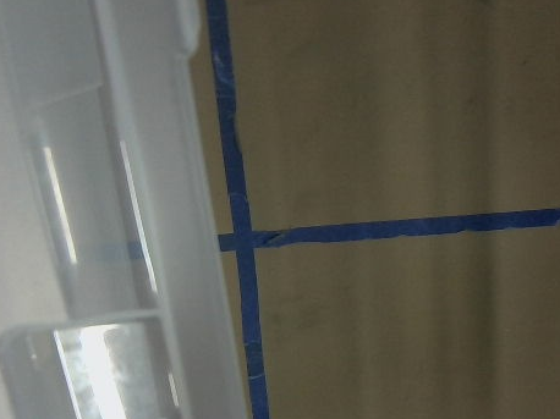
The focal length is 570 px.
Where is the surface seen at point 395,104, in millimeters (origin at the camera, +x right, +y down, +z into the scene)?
(59, -54, 291)

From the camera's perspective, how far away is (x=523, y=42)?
282 mm

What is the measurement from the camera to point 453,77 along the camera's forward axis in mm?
287

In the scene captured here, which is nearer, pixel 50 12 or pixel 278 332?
pixel 50 12

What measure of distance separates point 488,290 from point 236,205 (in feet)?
0.493

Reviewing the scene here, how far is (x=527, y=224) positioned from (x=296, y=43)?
15.8 centimetres

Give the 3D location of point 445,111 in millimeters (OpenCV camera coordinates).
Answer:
(86, -51, 291)

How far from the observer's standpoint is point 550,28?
0.918 ft

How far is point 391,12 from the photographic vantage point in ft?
0.919

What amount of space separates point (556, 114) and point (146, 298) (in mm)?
242

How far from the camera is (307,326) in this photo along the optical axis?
324mm

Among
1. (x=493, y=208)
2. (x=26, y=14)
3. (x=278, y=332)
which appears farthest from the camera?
(x=278, y=332)

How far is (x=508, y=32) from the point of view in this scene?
0.281 m

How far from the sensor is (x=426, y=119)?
0.293m

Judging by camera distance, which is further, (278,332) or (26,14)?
(278,332)

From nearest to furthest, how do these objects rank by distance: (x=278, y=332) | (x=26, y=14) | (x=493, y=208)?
(x=26, y=14) → (x=493, y=208) → (x=278, y=332)

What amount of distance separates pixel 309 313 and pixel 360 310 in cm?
2.9

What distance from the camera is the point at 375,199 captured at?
304mm

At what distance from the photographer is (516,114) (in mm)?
291

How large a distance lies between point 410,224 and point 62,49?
0.642 ft

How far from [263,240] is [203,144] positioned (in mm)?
60

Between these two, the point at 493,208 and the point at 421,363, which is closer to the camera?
the point at 493,208

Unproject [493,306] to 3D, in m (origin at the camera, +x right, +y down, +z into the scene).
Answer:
(0.123, 0.056, 0.319)
